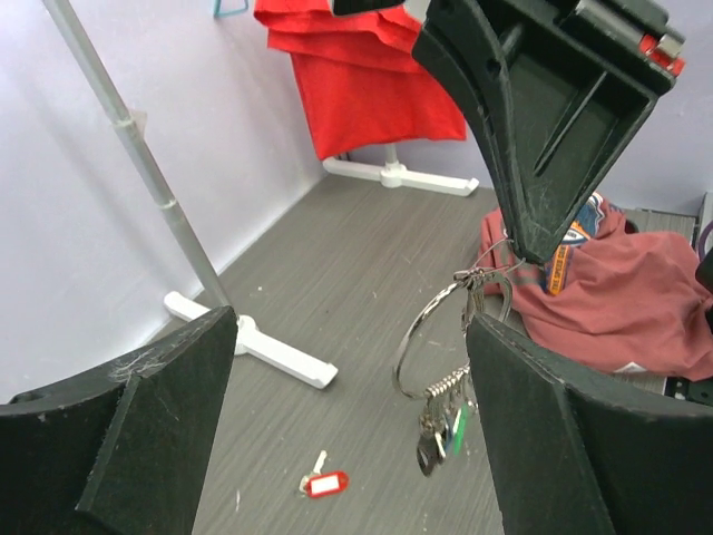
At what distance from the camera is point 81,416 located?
0.218ft

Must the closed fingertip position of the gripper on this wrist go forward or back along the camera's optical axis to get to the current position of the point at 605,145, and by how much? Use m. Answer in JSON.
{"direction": "forward", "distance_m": 0.032}

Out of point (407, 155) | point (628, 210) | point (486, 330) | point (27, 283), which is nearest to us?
point (486, 330)

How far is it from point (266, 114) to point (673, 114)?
693mm

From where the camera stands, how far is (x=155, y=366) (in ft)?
0.304

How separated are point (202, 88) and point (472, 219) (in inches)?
20.46

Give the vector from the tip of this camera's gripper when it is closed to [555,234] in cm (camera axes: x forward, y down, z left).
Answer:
(2.7, -3.1, -8.3)

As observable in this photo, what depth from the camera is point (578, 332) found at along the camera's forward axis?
527 millimetres

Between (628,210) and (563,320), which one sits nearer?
(563,320)

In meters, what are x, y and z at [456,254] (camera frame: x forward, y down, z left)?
(0.726, -0.025, -0.165)

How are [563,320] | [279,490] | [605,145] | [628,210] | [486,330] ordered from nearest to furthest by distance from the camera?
1. [486,330]
2. [605,145]
3. [279,490]
4. [563,320]
5. [628,210]

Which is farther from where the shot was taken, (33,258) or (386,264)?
(386,264)

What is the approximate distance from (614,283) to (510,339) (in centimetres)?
51.3

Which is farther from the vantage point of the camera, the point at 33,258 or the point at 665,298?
the point at 33,258

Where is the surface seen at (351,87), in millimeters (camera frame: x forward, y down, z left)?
(773, -324, 10)

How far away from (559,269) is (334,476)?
380mm

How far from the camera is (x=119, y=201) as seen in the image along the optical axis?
66.3cm

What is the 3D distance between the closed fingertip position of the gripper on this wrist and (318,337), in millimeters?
517

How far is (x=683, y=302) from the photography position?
1.662 ft

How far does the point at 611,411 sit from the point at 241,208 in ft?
2.794

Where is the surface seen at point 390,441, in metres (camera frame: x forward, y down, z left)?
(0.512, 0.203, -0.039)

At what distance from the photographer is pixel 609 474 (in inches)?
2.59

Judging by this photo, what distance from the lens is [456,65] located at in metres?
0.194

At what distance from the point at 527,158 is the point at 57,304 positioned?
2.218 ft

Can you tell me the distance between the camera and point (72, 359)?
657 mm

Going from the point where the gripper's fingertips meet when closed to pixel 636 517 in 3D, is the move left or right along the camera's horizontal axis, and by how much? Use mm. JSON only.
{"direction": "right", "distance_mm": 44}

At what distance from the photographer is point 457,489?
45.8cm
